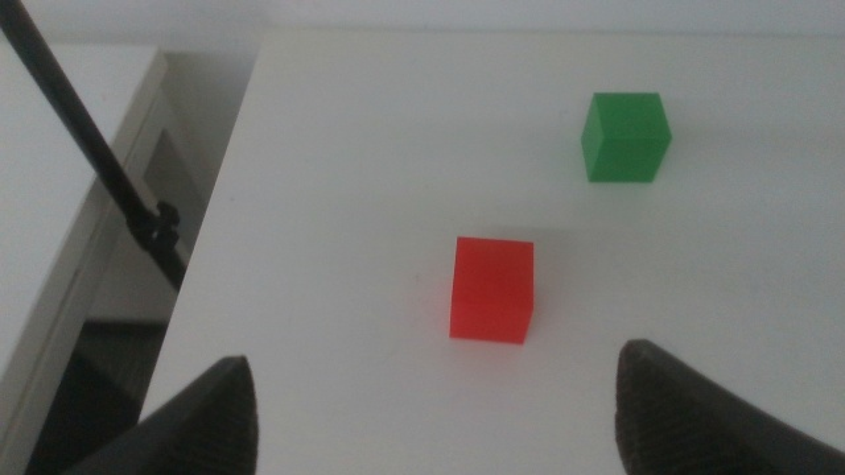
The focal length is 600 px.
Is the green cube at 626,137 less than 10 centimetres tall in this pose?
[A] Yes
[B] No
A
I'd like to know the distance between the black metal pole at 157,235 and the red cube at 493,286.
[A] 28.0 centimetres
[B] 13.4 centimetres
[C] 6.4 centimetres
A
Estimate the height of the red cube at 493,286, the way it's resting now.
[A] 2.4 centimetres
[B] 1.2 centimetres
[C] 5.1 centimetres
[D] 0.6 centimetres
C
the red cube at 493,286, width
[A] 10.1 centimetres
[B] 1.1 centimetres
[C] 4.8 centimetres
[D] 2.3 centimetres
C
